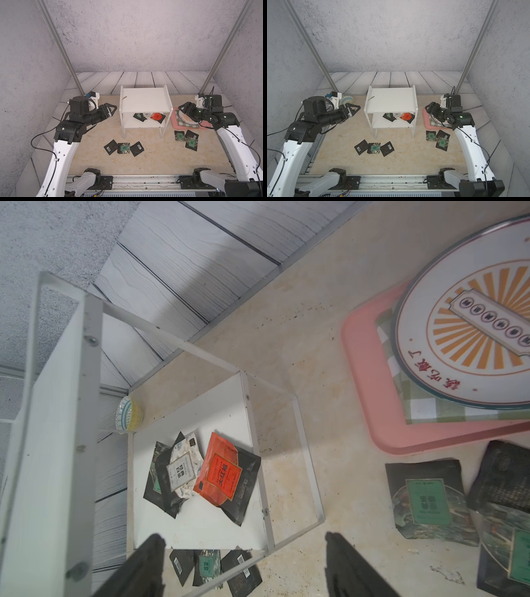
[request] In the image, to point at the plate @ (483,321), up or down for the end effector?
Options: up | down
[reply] up
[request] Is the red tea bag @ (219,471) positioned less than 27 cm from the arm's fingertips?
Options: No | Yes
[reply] Yes
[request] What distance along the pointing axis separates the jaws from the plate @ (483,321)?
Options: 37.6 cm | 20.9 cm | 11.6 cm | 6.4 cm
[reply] 20.9 cm
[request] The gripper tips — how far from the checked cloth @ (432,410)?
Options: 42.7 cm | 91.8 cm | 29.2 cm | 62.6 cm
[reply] 29.2 cm
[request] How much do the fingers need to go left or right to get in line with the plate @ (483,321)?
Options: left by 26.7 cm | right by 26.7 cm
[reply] right by 26.7 cm
